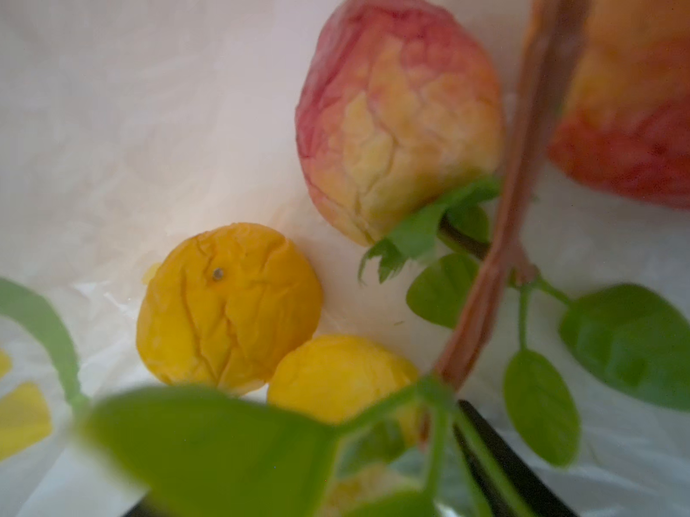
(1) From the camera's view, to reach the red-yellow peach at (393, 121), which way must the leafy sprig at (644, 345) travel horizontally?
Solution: left
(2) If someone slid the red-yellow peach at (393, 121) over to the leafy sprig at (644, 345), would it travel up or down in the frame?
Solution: down
